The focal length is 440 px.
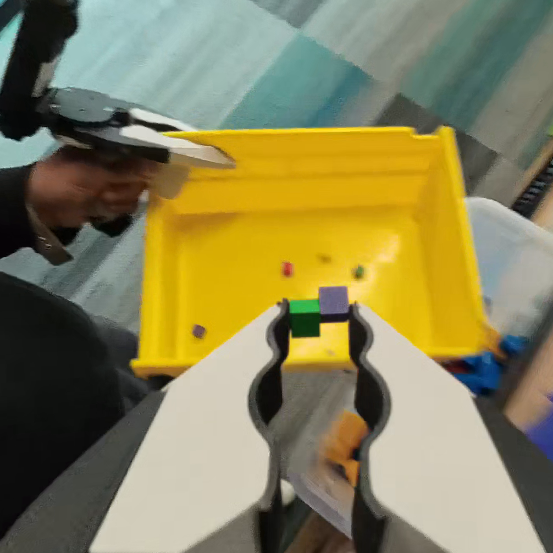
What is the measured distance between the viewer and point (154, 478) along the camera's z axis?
0.07 metres

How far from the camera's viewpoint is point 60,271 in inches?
66.05

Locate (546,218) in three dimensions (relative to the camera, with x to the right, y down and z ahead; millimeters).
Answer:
(526, -103, 827)

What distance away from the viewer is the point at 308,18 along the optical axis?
1.94 meters

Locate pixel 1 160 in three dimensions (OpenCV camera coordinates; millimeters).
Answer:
(-996, -395, 1859)

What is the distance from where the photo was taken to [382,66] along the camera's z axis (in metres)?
1.84

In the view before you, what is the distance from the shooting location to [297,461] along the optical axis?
1.25 m

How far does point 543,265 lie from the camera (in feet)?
1.71

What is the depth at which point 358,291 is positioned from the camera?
1.515 feet

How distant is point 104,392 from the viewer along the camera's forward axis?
47.6 cm

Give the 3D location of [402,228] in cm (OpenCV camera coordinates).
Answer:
(14.3, -4.7, 48.8)

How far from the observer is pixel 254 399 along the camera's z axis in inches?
3.61
